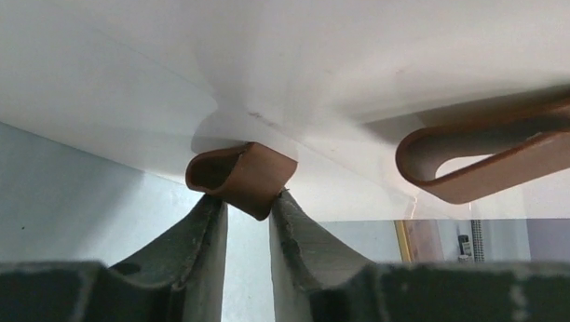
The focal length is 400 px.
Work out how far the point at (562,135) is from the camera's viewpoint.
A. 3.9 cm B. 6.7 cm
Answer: B
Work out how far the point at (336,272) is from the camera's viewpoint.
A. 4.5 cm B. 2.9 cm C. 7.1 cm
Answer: C
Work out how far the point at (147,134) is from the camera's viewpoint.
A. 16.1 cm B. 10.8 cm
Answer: B
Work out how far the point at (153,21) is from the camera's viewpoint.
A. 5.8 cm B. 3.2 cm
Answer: A
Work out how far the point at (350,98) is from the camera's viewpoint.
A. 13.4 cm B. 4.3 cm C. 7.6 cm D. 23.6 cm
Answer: C
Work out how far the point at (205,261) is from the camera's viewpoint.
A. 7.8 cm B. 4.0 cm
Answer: A
